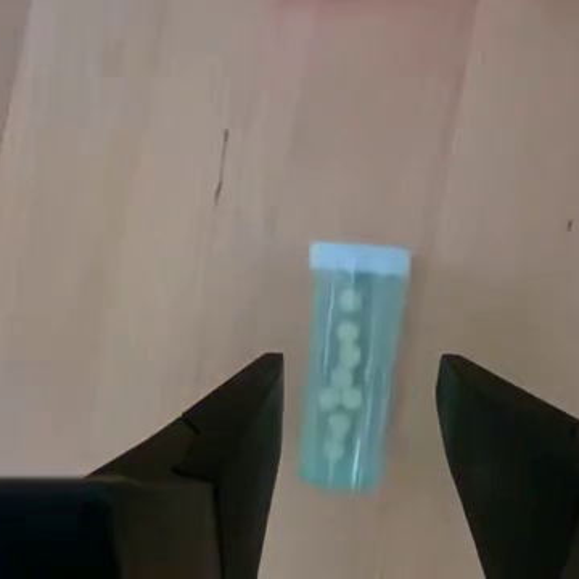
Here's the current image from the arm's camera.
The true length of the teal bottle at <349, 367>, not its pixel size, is 7cm.
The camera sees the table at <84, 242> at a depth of 17cm.
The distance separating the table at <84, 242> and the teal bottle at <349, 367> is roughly 9cm.
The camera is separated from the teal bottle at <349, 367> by 15cm.
